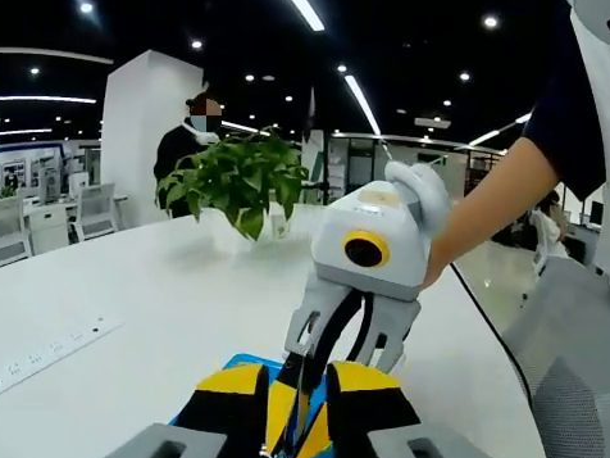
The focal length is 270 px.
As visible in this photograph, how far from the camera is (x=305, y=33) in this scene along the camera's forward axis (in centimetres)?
282.8

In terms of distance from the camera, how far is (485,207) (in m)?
0.219

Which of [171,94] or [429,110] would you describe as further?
[429,110]

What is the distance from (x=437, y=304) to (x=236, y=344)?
0.368 meters

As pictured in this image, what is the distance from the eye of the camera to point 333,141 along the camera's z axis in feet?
17.829

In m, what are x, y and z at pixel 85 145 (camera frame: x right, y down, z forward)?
(-4.749, -1.899, 4.247)

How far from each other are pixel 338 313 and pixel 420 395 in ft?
0.567

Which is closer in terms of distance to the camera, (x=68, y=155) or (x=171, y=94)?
(x=171, y=94)

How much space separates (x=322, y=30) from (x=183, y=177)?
2.580m

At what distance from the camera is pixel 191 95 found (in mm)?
3149

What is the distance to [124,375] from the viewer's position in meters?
0.229

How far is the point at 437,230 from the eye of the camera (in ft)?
0.524

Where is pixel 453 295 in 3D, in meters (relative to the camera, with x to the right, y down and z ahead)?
(0.311, 0.136, 0.494)

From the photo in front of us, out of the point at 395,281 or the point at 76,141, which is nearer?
the point at 395,281

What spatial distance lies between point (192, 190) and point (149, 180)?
263.0 cm

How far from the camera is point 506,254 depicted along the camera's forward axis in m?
3.848

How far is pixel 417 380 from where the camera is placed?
26.4 cm

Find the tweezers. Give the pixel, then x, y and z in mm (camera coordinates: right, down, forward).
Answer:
(295, 409), at (-5, 107, 135)

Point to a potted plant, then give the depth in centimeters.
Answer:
(240, 185), 62.2 centimeters
